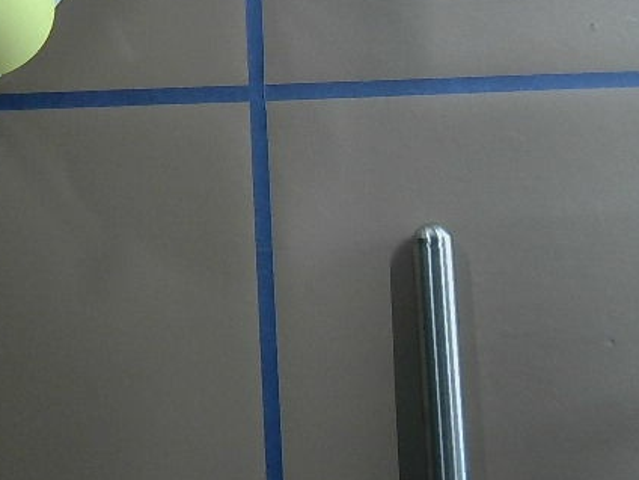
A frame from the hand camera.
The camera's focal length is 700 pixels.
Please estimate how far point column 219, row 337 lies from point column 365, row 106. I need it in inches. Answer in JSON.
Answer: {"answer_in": 6.3}
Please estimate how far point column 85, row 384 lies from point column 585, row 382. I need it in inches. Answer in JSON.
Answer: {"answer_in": 11.6}
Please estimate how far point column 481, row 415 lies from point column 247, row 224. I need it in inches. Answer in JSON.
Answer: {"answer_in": 7.0}
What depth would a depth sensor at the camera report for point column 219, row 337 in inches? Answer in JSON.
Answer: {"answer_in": 16.2}
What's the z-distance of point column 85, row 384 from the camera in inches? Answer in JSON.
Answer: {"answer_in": 16.1}
